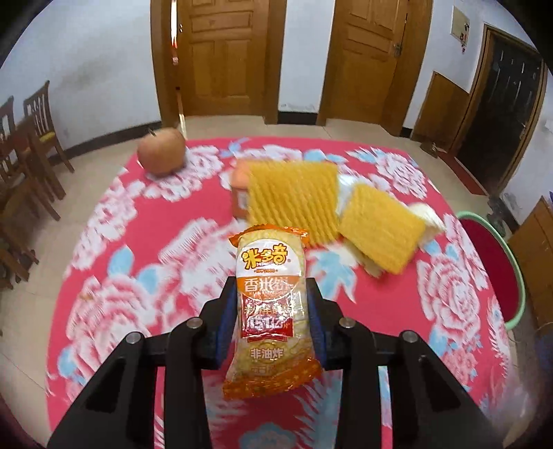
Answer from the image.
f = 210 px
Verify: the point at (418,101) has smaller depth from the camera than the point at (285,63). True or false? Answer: false
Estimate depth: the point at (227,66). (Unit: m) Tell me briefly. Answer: Approximately 1.40 metres.
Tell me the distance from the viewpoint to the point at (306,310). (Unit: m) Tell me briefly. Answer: Its depth is about 0.10 metres.
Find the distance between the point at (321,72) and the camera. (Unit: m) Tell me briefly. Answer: Around 1.33 metres.
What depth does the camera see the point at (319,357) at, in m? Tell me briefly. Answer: The point at (319,357) sits about 0.07 metres away.
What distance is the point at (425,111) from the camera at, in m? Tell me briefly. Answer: I'd estimate 1.58 metres.
